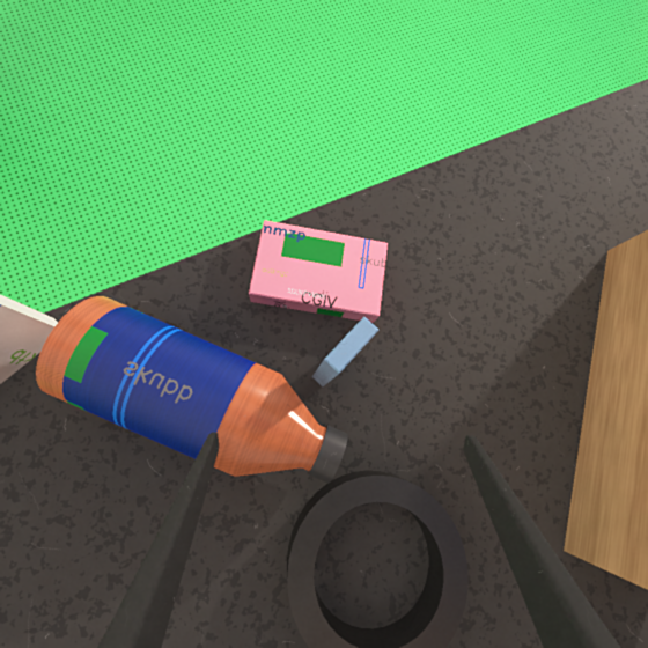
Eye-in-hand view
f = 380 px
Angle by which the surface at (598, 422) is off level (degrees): 90
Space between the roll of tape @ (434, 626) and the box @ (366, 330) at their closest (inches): 2.3
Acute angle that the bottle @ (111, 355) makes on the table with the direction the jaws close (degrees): 22
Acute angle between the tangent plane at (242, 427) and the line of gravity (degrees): 82
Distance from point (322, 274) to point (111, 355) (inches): 5.4
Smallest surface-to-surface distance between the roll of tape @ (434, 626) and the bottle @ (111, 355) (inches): 0.3
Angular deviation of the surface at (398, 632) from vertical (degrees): 0
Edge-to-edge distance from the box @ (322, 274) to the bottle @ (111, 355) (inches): 1.7
